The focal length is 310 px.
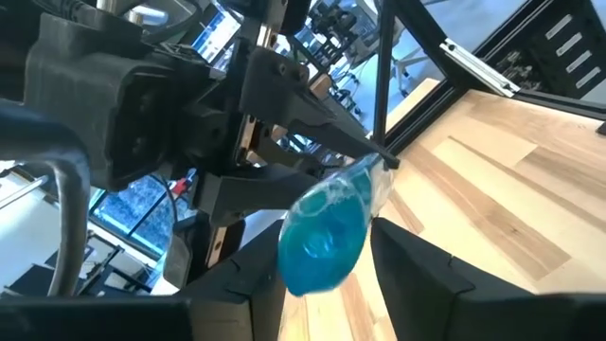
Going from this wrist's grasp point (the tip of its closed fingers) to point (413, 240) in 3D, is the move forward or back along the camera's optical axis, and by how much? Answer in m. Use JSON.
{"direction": "back", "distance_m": 0.023}

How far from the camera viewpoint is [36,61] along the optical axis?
0.100 m

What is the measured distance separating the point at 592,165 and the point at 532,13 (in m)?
0.375

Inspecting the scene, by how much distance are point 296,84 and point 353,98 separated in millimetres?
3479

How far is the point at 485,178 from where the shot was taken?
1.372ft

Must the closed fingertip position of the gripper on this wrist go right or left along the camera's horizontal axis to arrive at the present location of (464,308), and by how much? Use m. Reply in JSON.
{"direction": "right", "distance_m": 0.019}

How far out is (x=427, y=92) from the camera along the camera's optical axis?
2.304ft

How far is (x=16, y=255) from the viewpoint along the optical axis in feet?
12.835

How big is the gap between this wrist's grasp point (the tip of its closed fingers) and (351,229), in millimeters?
29

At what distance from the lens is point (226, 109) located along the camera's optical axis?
15.3 cm

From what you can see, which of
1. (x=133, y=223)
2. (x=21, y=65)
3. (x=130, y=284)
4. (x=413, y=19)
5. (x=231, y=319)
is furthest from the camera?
(x=133, y=223)

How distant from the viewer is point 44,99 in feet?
0.339

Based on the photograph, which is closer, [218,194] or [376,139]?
[218,194]

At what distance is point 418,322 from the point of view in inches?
2.89

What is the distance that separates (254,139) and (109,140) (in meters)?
0.077

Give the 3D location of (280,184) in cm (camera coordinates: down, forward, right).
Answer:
(0.5, 15.3, -1.2)

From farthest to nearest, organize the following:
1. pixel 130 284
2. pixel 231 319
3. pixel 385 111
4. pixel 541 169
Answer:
pixel 130 284 > pixel 385 111 > pixel 541 169 > pixel 231 319

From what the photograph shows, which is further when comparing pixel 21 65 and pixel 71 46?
pixel 21 65

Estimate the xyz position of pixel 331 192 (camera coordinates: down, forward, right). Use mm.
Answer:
(5, 83, 7)

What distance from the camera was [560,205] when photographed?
320 millimetres

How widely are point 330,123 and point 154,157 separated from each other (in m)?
0.079

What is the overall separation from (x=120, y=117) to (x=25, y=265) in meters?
5.316

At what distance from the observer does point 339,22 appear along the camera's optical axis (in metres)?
1.702

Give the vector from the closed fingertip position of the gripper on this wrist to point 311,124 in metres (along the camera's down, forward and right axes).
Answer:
(-0.042, 0.032, -0.007)

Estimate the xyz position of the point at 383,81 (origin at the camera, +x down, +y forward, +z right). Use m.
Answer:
(-0.171, 0.572, 0.148)

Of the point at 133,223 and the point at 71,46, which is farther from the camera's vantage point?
the point at 133,223

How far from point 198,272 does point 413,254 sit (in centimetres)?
13.3
